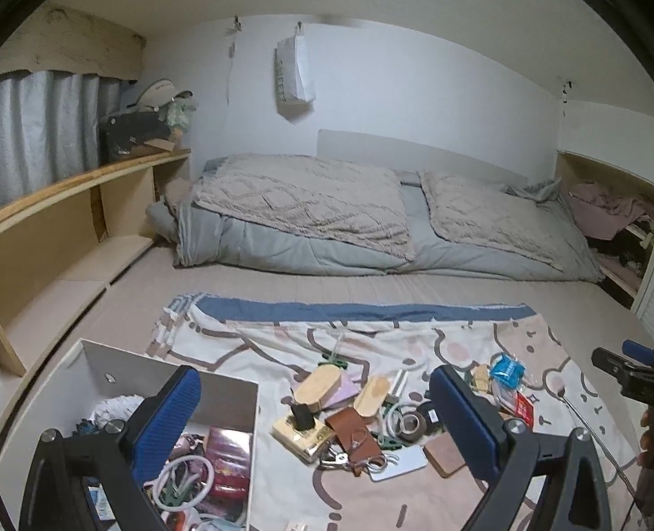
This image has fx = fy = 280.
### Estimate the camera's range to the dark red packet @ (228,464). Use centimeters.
Along the camera's viewing axis, the dark red packet @ (228,464) is 22.8 cm out.

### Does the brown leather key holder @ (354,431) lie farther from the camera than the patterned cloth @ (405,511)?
yep

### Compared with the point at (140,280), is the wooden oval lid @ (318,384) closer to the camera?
yep

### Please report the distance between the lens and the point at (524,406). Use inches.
The camera is separated from the point at (524,406) by 13.9 in.

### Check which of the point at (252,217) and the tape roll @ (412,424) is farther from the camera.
Of the point at (252,217) and the tape roll @ (412,424), the more remote from the camera is the point at (252,217).

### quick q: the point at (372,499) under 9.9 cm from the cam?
nope

